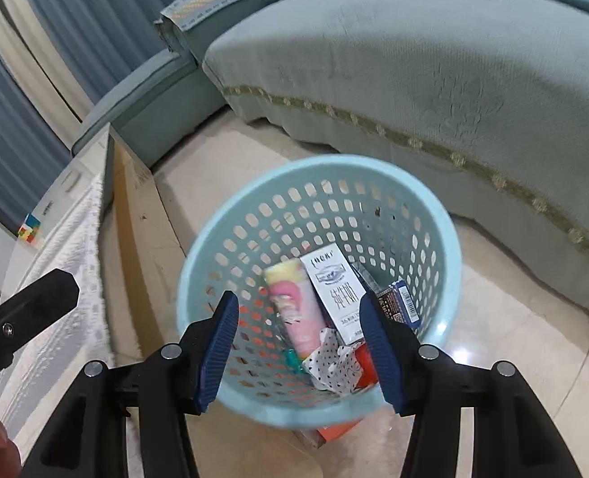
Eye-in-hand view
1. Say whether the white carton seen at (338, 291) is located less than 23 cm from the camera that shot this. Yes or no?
No.
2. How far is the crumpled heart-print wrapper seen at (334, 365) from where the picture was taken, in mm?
About 294 mm.
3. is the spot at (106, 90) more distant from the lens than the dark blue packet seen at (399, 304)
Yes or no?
Yes.
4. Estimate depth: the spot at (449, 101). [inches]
About 12.9 in.
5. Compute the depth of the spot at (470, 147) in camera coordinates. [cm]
About 35.9 cm.
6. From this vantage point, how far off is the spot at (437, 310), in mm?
About 178 mm.
